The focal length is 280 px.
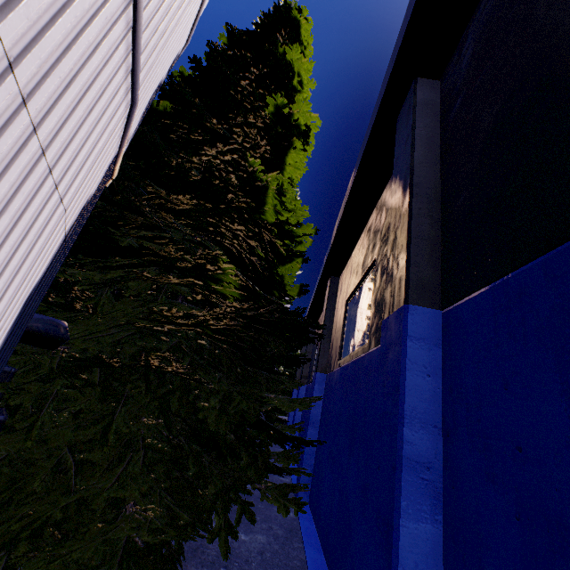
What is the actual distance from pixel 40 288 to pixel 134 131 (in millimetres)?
2514

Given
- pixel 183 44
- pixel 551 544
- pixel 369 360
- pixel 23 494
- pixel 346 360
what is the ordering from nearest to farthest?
pixel 551 544 → pixel 23 494 → pixel 183 44 → pixel 369 360 → pixel 346 360

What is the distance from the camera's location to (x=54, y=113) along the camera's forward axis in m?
1.62

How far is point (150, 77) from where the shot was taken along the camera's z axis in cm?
322

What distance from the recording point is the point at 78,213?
2.88 meters

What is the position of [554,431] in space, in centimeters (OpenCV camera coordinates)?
(192, 105, 204)

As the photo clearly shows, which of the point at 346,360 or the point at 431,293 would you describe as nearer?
the point at 431,293

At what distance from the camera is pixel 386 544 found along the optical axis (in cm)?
313

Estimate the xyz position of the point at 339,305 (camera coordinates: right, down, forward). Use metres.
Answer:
(2.55, 0.93, 13.27)

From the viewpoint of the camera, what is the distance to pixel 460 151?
14.1ft

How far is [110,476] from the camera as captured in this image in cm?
393

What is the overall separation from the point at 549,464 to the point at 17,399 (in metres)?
5.72

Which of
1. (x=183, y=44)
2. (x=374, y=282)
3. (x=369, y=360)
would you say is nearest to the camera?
(x=183, y=44)

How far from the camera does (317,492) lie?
391 inches

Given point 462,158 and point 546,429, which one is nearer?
point 546,429

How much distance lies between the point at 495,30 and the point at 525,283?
3.87 meters

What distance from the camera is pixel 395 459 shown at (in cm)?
332

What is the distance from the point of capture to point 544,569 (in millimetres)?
1919

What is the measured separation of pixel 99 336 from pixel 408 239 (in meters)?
5.16

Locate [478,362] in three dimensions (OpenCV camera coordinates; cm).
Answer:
(202, 81, 297)

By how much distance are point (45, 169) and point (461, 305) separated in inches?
163

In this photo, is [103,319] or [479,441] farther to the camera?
[103,319]

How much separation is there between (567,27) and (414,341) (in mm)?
3467
